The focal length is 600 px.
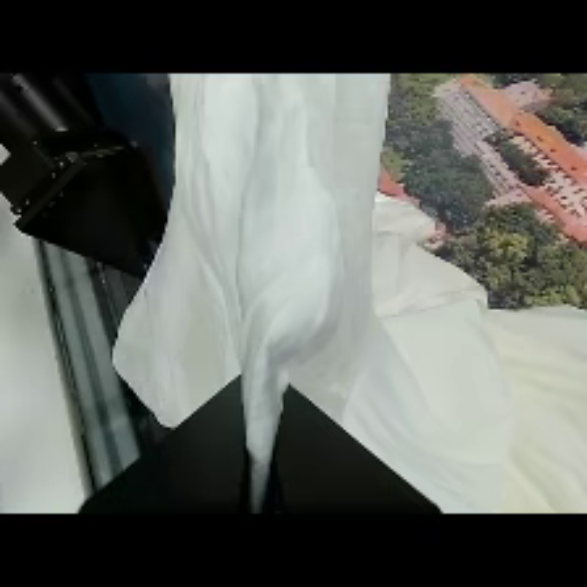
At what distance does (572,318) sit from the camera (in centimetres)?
41.5

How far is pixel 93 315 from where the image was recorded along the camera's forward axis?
0.54 meters

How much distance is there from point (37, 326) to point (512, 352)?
1.290 ft

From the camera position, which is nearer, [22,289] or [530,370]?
[530,370]

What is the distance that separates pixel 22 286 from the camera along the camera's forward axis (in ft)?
1.89

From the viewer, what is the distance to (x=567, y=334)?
40.8 cm

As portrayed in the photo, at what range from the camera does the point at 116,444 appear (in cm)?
45.3

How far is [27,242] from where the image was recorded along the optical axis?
61.5 centimetres

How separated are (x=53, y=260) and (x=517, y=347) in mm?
423

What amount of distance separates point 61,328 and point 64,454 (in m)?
0.12

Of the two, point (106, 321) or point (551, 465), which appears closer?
point (551, 465)

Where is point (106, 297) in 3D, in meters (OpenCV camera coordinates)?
(-0.135, -0.025, 0.545)

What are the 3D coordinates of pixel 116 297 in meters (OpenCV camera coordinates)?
(-0.124, -0.025, 0.540)

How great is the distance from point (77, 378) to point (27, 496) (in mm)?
100

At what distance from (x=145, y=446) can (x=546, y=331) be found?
29.5 centimetres

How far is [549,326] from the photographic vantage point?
415 millimetres

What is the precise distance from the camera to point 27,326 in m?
0.54

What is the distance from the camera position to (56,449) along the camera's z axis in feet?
1.51

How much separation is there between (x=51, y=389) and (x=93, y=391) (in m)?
0.04

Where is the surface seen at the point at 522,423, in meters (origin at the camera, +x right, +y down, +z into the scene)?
(0.168, 0.062, 0.379)
